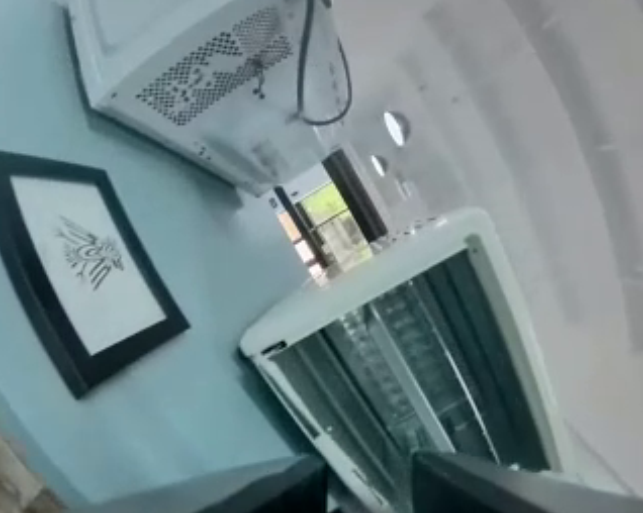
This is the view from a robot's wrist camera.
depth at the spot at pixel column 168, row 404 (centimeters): 17
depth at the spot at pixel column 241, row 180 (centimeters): 53
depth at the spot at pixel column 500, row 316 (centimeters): 26
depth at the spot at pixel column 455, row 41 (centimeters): 366
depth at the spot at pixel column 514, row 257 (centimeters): 497
